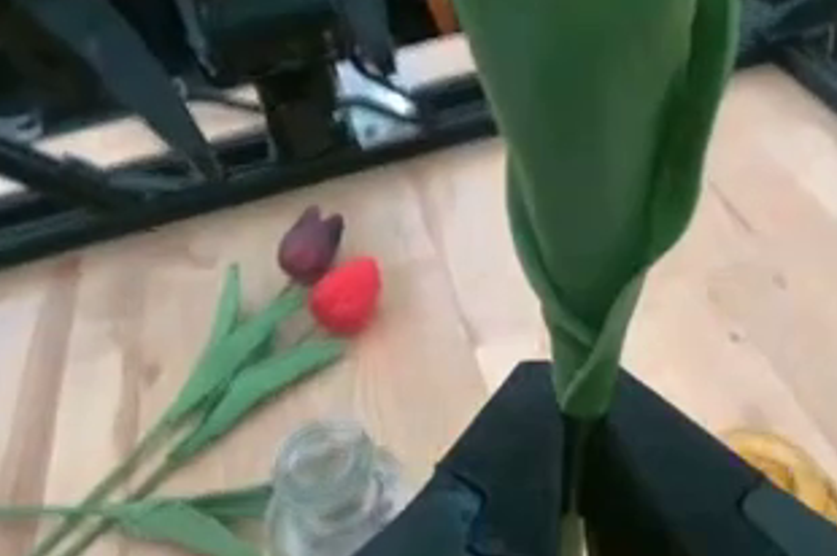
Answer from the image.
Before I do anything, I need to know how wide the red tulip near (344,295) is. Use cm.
4 cm
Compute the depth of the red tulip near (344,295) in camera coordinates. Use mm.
492 mm
